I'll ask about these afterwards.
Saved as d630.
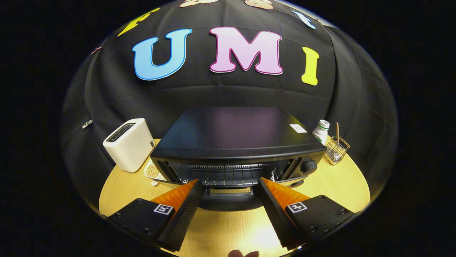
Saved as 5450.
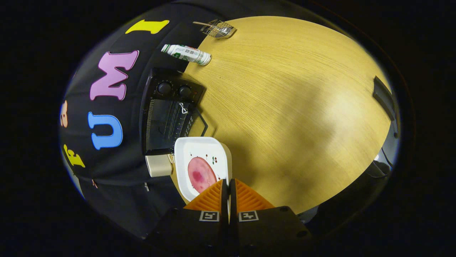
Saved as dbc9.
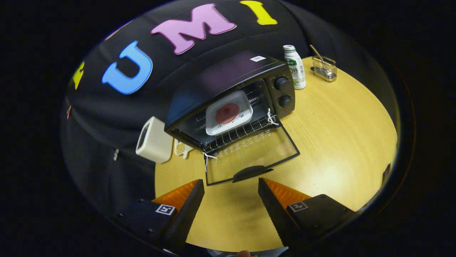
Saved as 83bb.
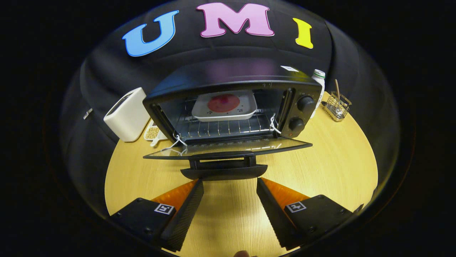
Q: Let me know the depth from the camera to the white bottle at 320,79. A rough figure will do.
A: 9 inches
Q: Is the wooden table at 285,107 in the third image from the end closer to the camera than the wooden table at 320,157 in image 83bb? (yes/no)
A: yes
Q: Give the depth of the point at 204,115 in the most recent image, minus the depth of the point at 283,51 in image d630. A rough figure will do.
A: -6 inches
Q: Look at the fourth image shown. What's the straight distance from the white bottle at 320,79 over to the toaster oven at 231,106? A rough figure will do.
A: 12 inches
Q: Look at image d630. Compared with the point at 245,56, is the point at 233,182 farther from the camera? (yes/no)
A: no
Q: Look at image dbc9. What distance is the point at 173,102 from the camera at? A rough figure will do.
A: 12 inches
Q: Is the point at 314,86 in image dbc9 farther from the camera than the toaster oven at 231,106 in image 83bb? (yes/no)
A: yes
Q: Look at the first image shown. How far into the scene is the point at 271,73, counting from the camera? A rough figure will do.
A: 19 inches
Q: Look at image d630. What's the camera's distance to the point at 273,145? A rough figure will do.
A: 7 inches
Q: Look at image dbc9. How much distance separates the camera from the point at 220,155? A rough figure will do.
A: 15 inches
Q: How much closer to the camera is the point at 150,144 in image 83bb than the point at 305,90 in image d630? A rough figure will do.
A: 10 inches
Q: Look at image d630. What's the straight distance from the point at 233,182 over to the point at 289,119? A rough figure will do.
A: 10 inches
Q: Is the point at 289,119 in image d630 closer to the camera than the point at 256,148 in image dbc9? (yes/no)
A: yes
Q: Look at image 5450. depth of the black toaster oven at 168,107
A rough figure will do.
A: 13 inches
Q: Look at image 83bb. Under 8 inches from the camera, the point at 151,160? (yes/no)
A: no
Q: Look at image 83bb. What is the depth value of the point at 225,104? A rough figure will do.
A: 11 inches
